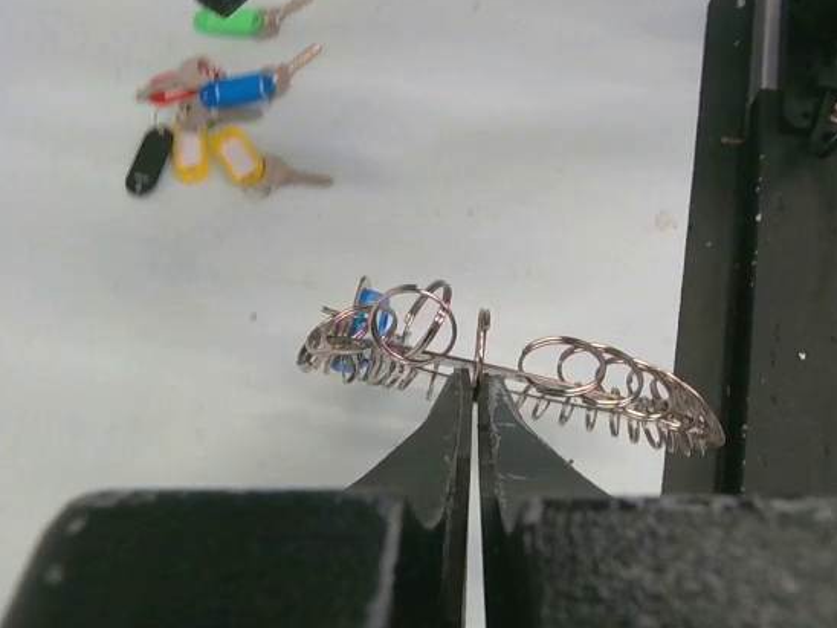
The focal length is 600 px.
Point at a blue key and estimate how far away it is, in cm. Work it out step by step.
Pixel: (257, 86)
Opposite edges: (199, 98), (275, 83)
Span in pixels = sqrt((275 - 199)**2 + (98 - 83)**2) = 77 px
Real span ~ 5.0 cm
Distance = focal length * real span / span in pixels = 600 * 5.0 / 77 = 39.0 cm
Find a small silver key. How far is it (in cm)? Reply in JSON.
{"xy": [274, 17], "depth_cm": 41.6}
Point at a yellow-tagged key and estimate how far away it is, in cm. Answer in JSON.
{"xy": [234, 150], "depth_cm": 38.0}
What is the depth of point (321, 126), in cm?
39.1
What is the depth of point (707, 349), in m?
0.353
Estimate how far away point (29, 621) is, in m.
0.031
